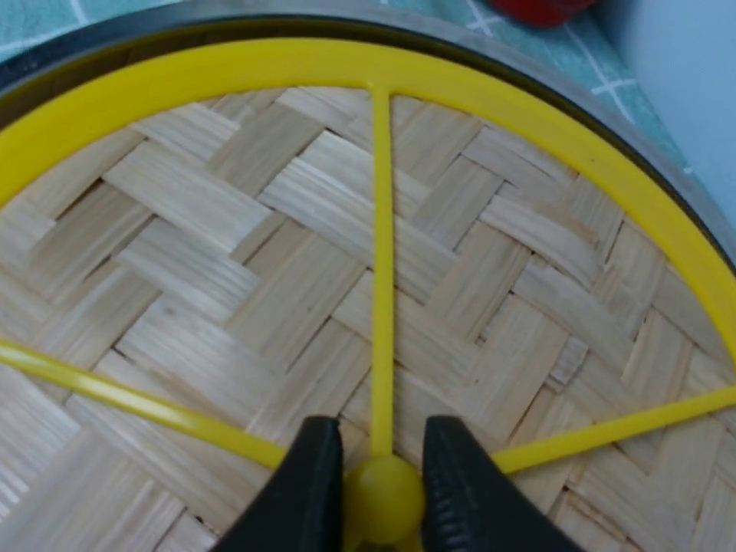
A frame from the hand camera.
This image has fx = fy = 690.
pixel of the small rounded hub ... x=384, y=491
the point at x=63, y=420 distance from lens (centimeters) ... 11.0
the point at x=619, y=23 observed depth (centimeters) ... 33.4
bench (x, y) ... Not in view
